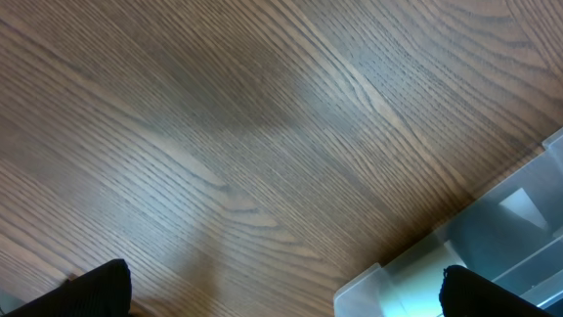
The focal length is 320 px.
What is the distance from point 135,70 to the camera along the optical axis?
27.6cm

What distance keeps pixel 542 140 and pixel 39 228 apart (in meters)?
0.514

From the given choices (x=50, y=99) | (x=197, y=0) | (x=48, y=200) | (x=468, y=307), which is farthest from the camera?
(x=48, y=200)

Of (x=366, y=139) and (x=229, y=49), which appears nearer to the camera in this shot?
(x=229, y=49)

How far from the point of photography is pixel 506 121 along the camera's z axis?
0.298m

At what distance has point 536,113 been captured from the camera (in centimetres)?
29.5

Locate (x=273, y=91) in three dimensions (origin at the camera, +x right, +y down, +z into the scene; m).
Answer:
(-0.007, -0.059, 0.284)

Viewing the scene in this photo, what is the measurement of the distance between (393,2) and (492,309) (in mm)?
255

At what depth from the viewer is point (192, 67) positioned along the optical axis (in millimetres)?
276

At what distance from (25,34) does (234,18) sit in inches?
6.75

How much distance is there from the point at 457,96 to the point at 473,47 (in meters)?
0.043

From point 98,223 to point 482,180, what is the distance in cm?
39.6

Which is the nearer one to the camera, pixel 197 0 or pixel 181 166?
pixel 197 0

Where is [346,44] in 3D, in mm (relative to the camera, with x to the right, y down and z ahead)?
(56, -97, 272)

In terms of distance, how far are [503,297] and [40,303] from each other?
10.1 centimetres

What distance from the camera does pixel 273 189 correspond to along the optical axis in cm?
31.7

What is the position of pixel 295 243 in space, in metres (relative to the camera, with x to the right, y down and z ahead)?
(0.015, 0.091, 0.339)

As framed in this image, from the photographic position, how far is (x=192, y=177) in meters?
0.311

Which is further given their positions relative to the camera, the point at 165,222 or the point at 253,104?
the point at 165,222

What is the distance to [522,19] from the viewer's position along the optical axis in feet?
0.877

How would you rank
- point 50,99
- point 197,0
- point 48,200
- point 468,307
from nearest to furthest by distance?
1. point 468,307
2. point 197,0
3. point 50,99
4. point 48,200

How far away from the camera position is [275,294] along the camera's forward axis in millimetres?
362

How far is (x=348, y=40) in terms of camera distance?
27.1 cm
